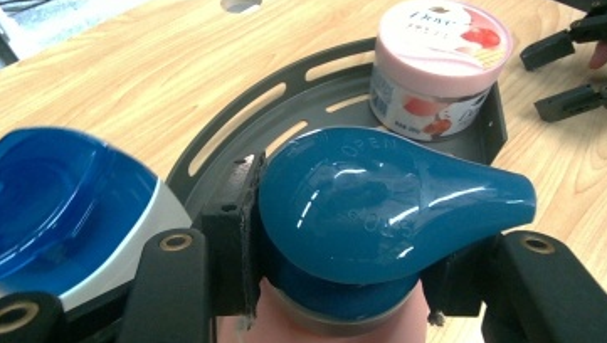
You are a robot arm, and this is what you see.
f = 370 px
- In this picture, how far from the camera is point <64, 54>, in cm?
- I'd say 38.0 cm.
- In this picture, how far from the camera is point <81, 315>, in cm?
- I'd say 6.4 cm.
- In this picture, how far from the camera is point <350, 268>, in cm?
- I'd say 6.8 cm.
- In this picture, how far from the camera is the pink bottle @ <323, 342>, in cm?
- I'd say 8.6 cm.
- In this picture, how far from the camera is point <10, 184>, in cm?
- I'd say 8.6 cm.
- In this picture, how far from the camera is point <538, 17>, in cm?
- I'd say 40.2 cm.
